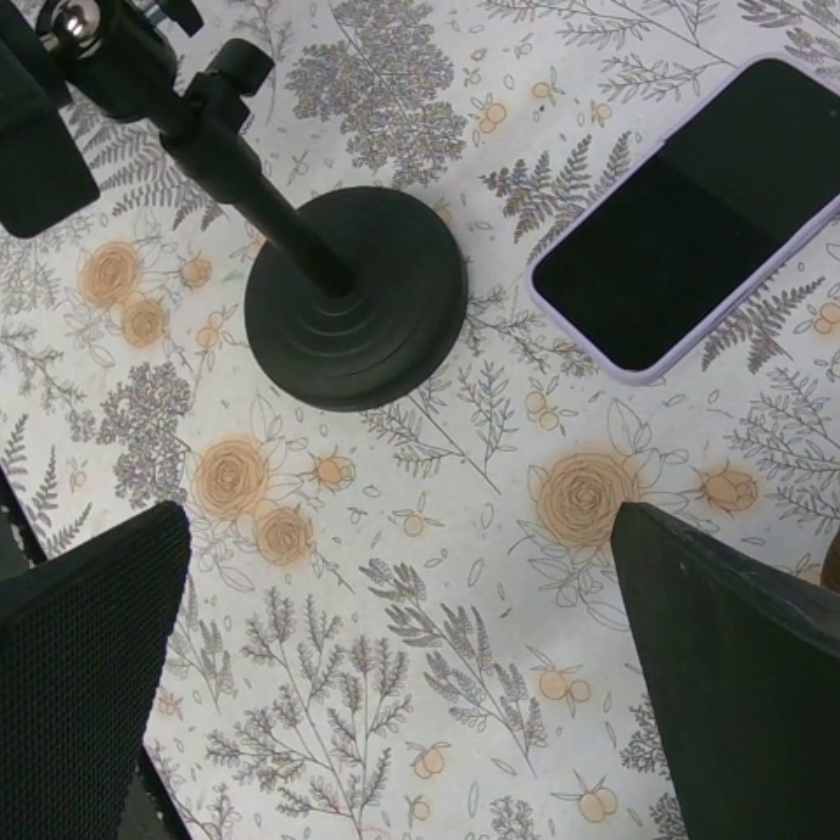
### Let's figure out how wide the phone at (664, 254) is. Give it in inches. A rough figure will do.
The phone at (664, 254): about 3 in.

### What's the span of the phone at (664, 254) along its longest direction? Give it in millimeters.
About 149 mm, I think.

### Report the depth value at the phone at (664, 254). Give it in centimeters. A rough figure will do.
Depth: 32 cm.

